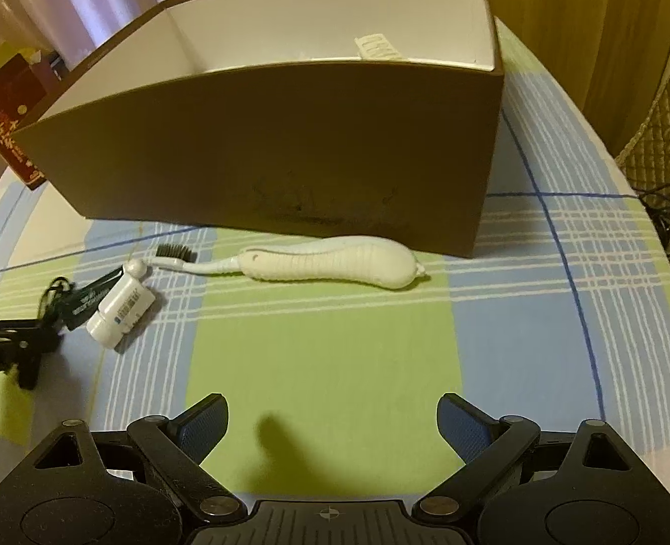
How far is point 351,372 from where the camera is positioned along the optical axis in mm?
184

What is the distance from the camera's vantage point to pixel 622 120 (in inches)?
24.19

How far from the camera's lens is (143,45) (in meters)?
0.32

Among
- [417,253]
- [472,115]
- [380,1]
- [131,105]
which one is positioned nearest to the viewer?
[472,115]

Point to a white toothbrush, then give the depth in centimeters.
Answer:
(329,262), 20.7 centimeters

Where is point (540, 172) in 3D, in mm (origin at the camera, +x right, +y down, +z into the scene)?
(147, -75, 235)

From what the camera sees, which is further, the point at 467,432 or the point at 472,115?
the point at 472,115

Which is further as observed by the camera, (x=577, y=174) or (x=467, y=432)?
(x=577, y=174)

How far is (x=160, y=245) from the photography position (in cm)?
24.3

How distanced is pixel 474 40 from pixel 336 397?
338 millimetres

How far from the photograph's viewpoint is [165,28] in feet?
1.11

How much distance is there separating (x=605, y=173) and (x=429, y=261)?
17.1 centimetres

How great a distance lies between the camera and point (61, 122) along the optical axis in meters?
0.18

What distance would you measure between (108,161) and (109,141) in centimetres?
2.5

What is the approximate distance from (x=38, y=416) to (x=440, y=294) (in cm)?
29.2

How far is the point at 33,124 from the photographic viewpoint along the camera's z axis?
0.619 feet

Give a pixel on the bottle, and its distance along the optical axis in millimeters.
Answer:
[122,312], 206 millimeters

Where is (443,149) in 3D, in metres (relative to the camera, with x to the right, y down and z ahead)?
(0.045, -0.052, 0.146)

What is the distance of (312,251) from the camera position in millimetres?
209

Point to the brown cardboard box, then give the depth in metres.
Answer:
[280,152], 0.174 metres
